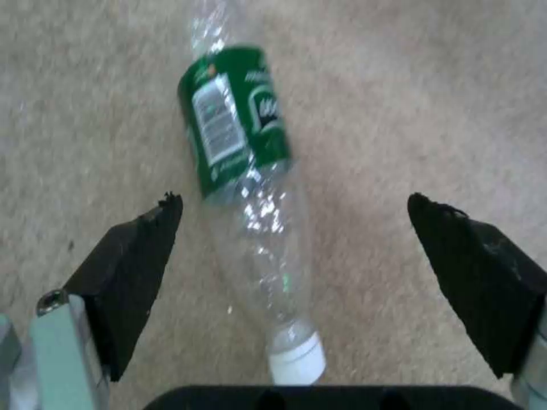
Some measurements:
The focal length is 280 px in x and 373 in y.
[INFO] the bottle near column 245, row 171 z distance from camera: 157 mm.
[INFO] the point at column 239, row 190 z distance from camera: 160 mm.
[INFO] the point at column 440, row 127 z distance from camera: 274 mm.
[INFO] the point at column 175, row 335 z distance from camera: 181 mm.
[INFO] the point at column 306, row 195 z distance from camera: 224 mm.
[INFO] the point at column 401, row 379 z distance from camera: 215 mm.
